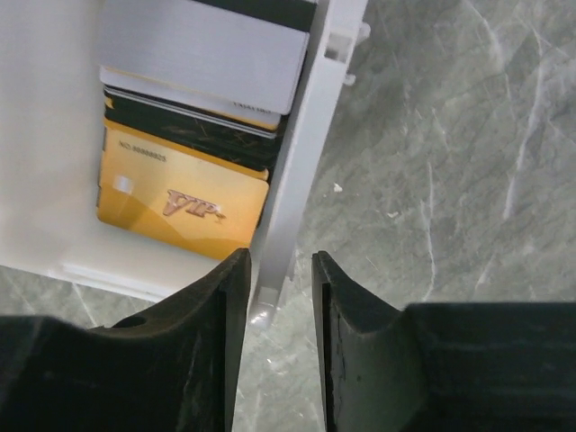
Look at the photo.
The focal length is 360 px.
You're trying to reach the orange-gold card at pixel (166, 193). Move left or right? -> left
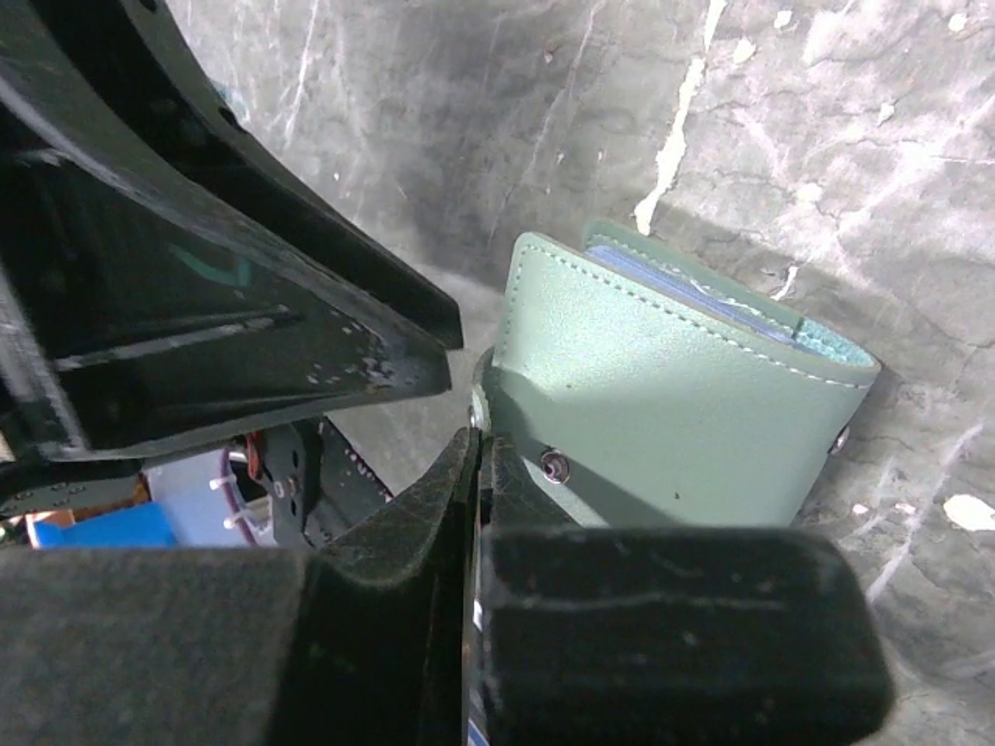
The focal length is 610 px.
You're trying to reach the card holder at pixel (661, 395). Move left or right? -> right
